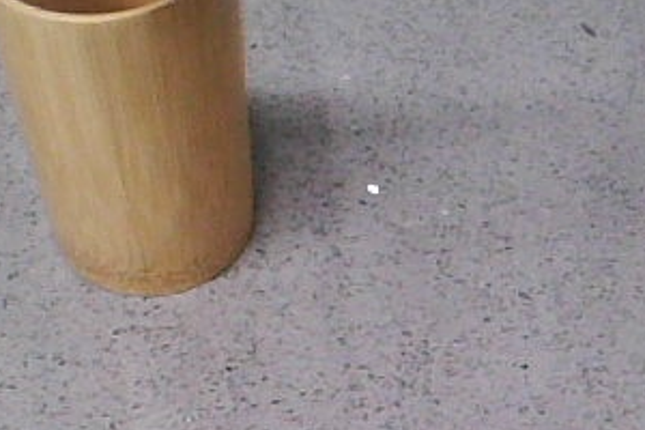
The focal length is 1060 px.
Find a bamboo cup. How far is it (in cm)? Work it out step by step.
Location: (127, 76)
Opposite edges: (20, 114), (242, 47)
Size in pixels = √((242 - 20)² + (114 - 47)²) = 232 px
Physical size ≈ 7.5 cm
Distance from the camera = focal length × physical size / size in pixels = 1060 × 7.5 / 232 = 34.3 cm
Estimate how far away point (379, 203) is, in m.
0.439
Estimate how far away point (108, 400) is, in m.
0.373
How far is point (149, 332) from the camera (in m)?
0.392
